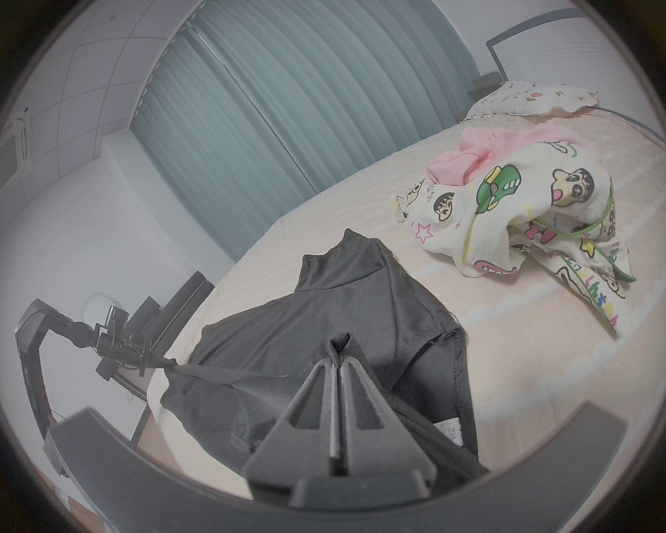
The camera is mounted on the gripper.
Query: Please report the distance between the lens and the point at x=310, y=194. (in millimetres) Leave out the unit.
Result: 1597
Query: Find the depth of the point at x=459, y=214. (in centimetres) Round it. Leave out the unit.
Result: 14
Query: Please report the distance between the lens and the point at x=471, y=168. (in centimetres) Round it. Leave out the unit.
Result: 15
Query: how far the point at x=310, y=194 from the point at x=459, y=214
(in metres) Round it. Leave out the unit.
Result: 1.62
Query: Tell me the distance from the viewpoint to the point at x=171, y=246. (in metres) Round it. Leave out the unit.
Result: 1.77
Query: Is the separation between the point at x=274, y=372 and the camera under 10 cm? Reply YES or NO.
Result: NO
